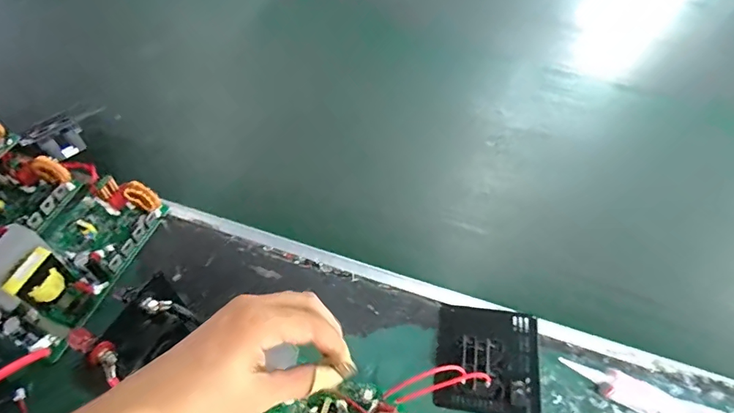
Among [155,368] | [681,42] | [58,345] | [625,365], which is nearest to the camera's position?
[155,368]

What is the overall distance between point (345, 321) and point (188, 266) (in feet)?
0.571

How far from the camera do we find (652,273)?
155.1cm

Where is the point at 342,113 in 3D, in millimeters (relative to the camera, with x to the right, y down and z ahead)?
(-82, -289, 1414)

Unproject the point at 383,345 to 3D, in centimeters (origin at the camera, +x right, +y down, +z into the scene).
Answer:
(1.3, 13.2, 42.5)

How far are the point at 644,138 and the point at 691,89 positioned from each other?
0.560 feet

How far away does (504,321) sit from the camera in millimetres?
436

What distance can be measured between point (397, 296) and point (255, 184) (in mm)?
1182

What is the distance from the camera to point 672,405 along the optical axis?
39.8 cm

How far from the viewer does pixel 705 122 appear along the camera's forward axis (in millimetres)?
1455

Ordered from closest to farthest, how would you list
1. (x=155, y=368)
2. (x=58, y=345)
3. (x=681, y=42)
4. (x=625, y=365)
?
(x=155, y=368) → (x=58, y=345) → (x=625, y=365) → (x=681, y=42)

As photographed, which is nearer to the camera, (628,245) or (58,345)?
(58,345)

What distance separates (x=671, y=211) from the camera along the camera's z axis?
1.539 meters

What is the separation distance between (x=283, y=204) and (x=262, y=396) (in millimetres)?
1322

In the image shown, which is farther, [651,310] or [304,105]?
[651,310]

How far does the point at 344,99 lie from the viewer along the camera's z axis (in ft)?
4.536

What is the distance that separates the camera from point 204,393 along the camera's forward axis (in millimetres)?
255

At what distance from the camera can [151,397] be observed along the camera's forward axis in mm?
246

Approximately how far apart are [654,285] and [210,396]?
5.496 feet

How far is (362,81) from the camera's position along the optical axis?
133.9 centimetres

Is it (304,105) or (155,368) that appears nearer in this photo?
(155,368)

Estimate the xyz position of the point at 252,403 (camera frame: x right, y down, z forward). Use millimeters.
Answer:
(-72, 122, 270)

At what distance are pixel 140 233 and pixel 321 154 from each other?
1.039 metres
